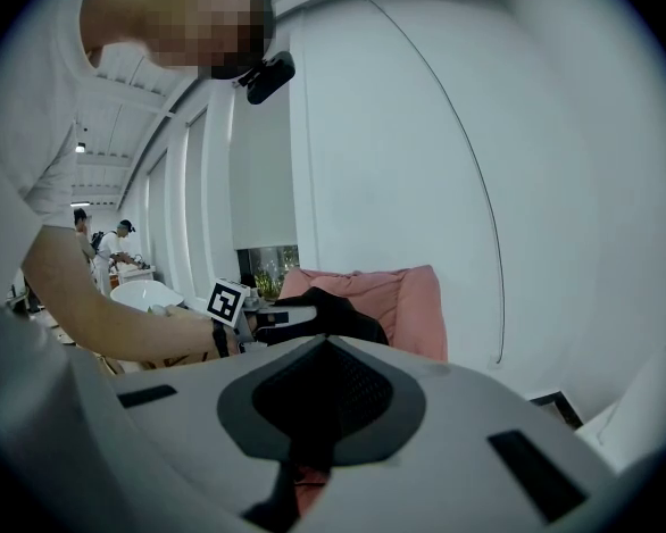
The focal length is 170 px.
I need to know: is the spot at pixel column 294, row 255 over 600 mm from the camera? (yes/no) yes
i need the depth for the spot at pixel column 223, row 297 approx. 258 mm
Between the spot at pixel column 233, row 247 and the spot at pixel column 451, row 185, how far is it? approx. 1453 mm
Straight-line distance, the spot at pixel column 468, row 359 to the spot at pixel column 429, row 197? approx. 725 mm
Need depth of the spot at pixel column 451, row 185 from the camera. approx. 531 mm
